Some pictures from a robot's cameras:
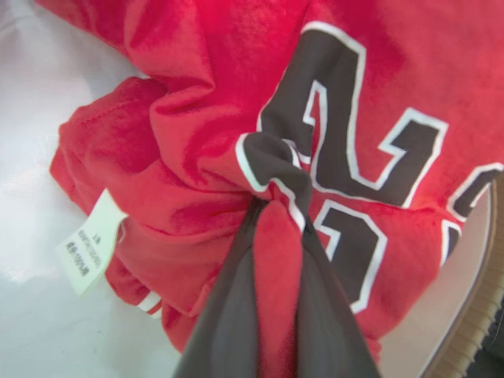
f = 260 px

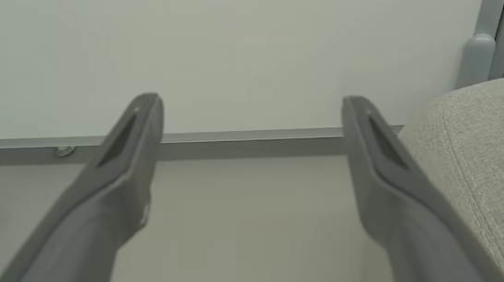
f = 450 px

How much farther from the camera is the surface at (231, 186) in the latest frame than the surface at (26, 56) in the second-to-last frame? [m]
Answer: 0.628
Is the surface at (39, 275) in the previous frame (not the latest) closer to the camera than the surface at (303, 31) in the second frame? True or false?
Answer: true
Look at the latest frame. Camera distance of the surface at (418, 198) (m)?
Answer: 0.081
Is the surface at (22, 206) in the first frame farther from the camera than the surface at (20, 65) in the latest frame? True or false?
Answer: false
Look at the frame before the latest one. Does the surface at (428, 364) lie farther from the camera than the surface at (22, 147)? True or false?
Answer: false
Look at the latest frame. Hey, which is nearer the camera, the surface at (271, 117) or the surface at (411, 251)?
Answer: surface at (411, 251)
